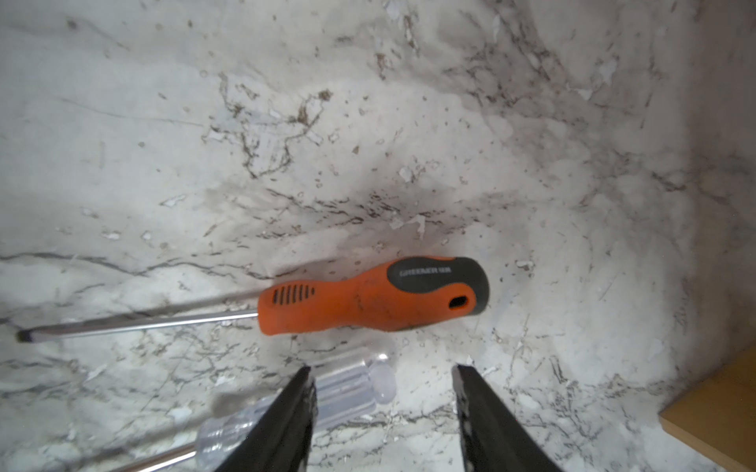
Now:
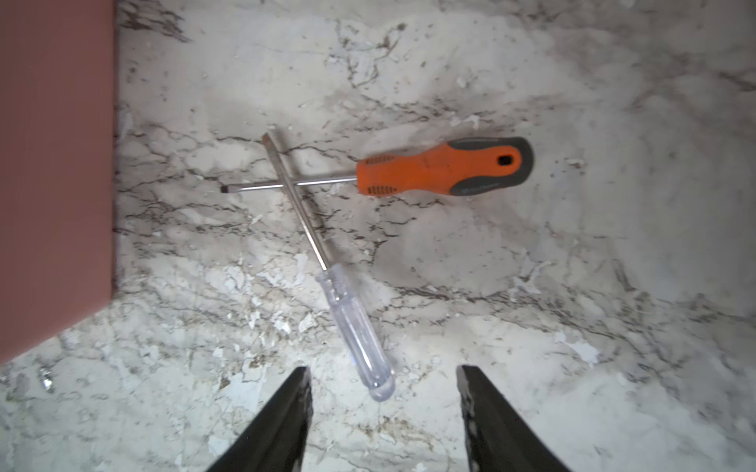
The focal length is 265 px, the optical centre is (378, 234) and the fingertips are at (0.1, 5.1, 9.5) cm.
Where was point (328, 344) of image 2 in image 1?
out of view
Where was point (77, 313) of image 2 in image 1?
out of view
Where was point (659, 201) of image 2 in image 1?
[594, 296]
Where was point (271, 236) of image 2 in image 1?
[125, 393]
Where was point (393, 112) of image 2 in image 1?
[314, 212]
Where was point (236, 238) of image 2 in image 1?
[59, 404]
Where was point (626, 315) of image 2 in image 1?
[558, 404]
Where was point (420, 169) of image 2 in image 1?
[352, 309]
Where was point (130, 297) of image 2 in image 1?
out of view
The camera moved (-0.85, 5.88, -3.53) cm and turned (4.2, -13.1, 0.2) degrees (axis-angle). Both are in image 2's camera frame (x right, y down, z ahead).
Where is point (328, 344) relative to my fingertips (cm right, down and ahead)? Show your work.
Match in image 1: out of view, so can't triangulate
Depth ≈ 15.0 cm
Right of the camera ≈ -2.8 cm
Down from the camera ≈ 5.8 cm
From the fingertips = (right, down, depth) - fingertips = (-2.8, 5.8, 15.0) - (0.1, 5.1, 9.5) = (-2.9, 0.7, 5.5) cm
If I closed now, would that point be between the fingertips? no
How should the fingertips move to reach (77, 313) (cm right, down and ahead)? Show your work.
Match in image 1: out of view, so can't triangulate
Depth ≈ 12.3 cm
Right of the camera ≈ -14.0 cm
Down from the camera ≈ 3.4 cm
From the fingertips = (right, down, depth) - fingertips = (-14.0, 3.4, 12.3) - (0.1, 5.1, 9.5) = (-14.1, -1.7, 2.8) cm
If I closed now, would that point be between the fingertips? no
